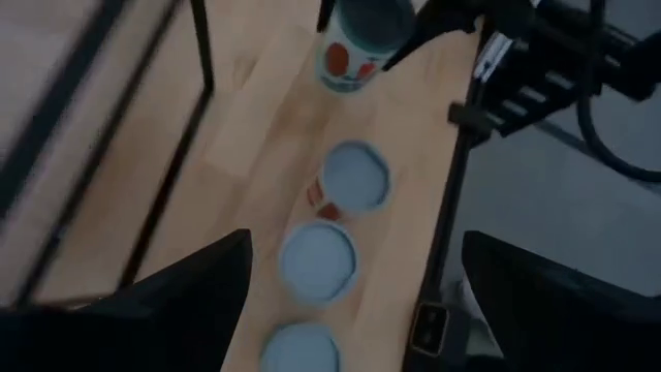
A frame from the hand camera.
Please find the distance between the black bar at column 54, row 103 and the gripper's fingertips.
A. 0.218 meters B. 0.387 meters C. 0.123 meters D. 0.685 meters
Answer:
C.
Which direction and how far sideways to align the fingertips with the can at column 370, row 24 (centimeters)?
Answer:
Right by 1.8 centimeters.
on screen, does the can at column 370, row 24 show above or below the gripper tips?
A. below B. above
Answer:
B.
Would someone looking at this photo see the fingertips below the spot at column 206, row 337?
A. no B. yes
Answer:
A.
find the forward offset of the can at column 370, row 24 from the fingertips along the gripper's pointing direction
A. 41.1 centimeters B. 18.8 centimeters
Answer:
B.
